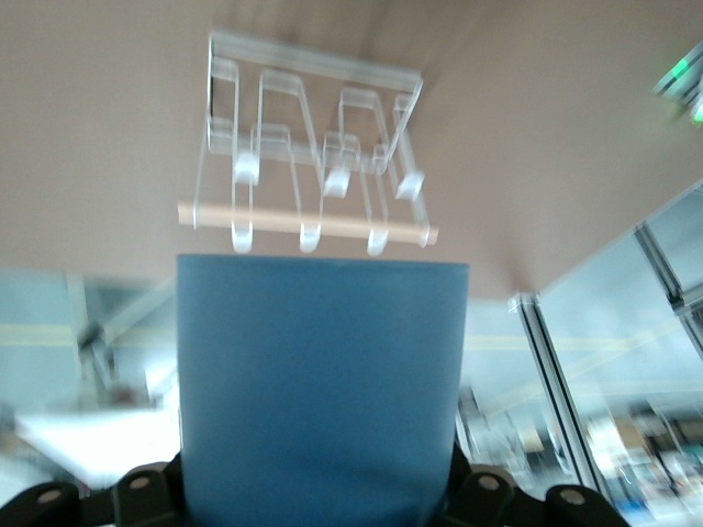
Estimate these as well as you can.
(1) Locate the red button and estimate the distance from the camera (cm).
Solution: Not in this picture
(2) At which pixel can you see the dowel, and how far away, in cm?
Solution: <309, 222>, 39.7 centimetres
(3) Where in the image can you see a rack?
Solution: <313, 153>
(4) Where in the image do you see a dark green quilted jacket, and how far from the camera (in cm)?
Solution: No dark green quilted jacket in this image
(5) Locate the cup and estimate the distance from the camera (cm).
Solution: <321, 384>, 8.6 centimetres
